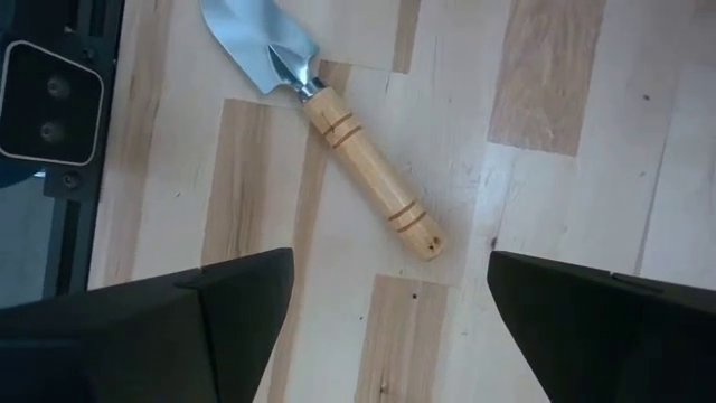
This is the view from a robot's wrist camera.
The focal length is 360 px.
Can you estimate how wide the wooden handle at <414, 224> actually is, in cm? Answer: Somewhere near 1.6cm.
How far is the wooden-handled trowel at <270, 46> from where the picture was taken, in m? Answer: 0.170m, roughly.
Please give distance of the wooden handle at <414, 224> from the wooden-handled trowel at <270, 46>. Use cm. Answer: About 10.8cm, straight-line.
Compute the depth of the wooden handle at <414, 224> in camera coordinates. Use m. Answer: Roughly 0.169m.
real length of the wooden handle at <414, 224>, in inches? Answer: around 3.6in
